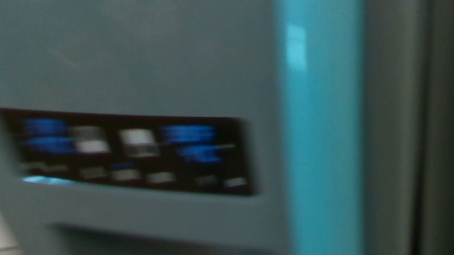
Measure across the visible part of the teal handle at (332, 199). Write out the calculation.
Physical size ≈ 1.9 cm
Edge pixels: (287, 200), (362, 199)
Apparent size = √((362 − 287)² + (200 − 199)²) = 75 px
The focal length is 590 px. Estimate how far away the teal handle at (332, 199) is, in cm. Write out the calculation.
Depth = focal length × physical size / apparent size = 590 × 1.9 / 75 = 14.9 cm
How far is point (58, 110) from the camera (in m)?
0.176
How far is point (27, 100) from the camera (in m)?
0.178
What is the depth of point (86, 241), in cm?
23.3
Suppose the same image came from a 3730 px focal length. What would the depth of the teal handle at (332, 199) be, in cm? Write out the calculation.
Depth = focal length × physical size / apparent size = 3730 × 1.9 / 75 = 94.5 cm
